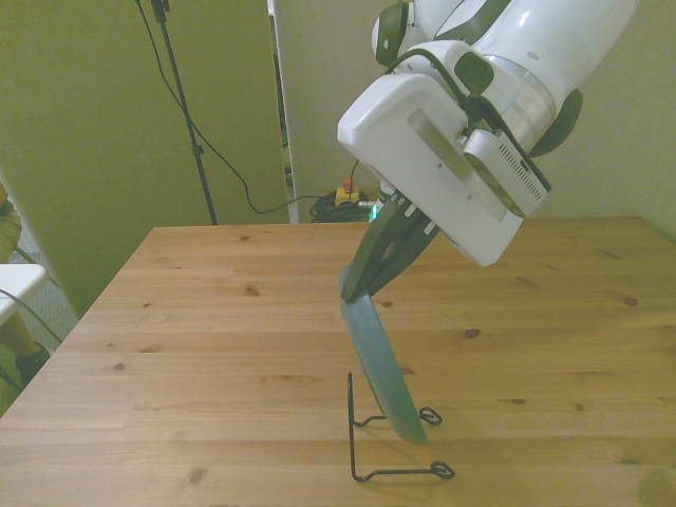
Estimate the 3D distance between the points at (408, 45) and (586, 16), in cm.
47.2
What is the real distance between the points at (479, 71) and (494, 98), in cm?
2.4
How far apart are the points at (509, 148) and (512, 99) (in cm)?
3.6
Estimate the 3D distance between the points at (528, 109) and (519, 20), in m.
0.072
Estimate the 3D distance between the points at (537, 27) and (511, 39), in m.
0.018
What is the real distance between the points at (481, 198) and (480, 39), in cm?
13.6
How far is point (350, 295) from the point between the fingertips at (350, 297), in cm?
1.5
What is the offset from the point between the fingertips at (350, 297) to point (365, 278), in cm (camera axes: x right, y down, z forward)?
1.3, -1.8, -1.5
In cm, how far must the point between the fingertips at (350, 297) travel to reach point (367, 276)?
2.8
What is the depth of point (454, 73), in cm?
28.7
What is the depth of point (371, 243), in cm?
34.9
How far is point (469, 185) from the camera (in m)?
0.349
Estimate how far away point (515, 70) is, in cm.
30.6
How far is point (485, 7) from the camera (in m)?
0.354
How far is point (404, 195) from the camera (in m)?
0.334
